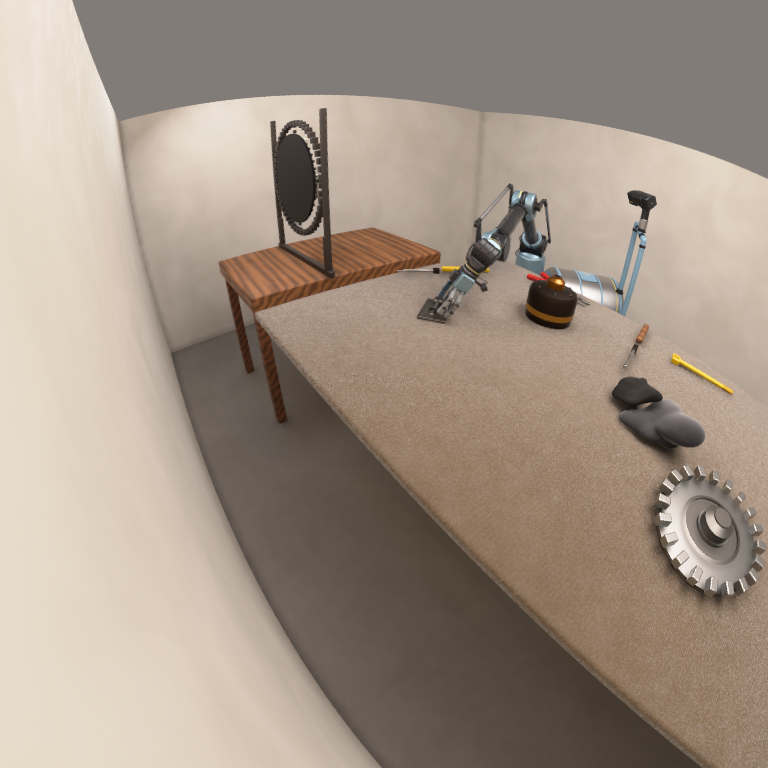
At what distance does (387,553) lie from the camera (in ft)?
4.312

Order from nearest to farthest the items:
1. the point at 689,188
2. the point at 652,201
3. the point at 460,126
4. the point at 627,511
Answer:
the point at 627,511, the point at 652,201, the point at 689,188, the point at 460,126

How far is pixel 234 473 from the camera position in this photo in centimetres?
159.9

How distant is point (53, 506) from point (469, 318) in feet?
4.107

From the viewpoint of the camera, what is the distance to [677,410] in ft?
2.490

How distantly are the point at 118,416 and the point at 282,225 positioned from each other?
1.744 meters

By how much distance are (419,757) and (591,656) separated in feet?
2.621

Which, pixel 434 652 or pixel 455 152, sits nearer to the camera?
pixel 434 652

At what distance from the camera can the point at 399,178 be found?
2780 millimetres

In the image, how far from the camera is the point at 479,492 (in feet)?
2.243

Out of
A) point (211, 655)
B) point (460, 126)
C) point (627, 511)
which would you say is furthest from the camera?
point (460, 126)

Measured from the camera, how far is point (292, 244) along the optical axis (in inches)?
77.61

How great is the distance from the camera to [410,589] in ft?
3.915

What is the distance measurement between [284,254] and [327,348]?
101.0 centimetres

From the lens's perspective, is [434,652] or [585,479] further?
[434,652]

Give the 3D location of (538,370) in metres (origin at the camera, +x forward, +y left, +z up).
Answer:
(1.010, -0.455, 0.040)

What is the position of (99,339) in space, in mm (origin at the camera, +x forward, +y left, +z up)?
(373, 370, 58)

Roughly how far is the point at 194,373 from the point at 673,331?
355.7cm

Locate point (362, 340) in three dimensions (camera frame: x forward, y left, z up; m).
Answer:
(1.122, 0.066, 0.134)

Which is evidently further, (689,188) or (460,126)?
(460,126)

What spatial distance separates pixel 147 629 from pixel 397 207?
3262 mm

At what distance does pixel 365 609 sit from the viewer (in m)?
1.129

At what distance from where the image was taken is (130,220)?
147.5 cm
